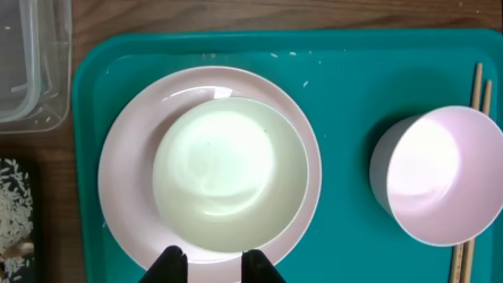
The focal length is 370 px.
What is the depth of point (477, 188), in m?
0.332
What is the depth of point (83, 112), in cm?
29.4
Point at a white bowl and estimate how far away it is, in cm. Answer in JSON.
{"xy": [230, 162], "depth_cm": 32.0}
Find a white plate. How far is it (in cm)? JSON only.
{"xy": [193, 86], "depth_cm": 29.6}
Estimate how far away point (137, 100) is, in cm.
28.7
